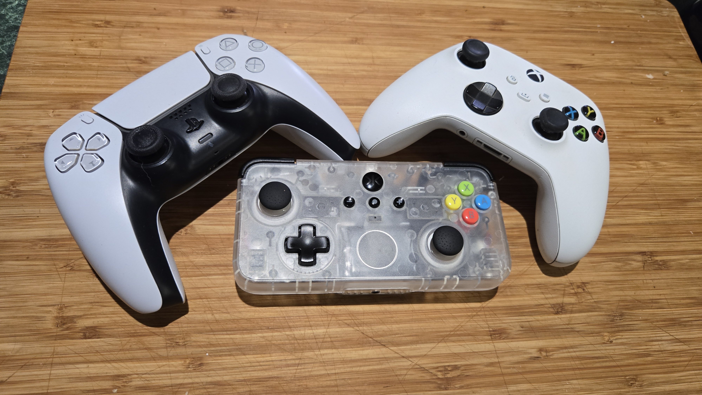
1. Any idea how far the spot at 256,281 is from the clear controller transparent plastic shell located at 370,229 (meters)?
About 0.066 meters, straight-line.
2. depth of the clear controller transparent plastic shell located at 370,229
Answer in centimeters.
28.3 centimeters.
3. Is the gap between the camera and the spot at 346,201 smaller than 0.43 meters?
Yes
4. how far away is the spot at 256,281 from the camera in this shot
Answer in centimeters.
The depth is 26.5 centimeters.
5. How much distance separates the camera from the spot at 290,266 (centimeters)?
Close to 27.0 centimeters.
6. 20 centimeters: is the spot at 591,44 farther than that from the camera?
Yes
